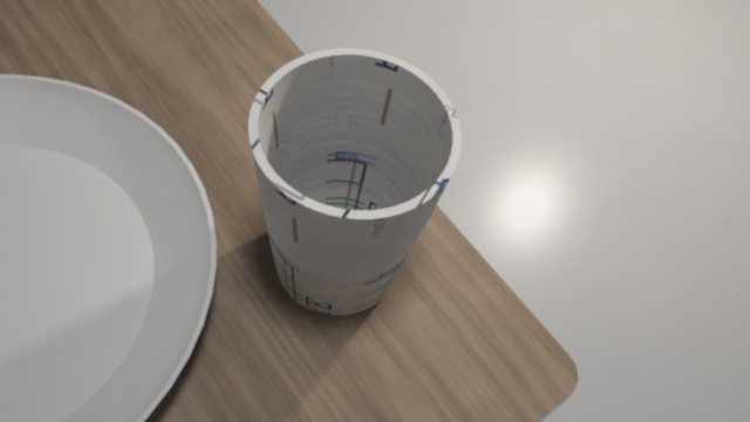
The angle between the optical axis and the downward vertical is 32°.
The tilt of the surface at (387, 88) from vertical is 4°.
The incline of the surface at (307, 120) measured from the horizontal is 86°.
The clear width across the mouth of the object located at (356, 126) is 3.5in.
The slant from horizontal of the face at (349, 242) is 86°.
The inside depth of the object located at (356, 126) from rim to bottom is 5.2in.
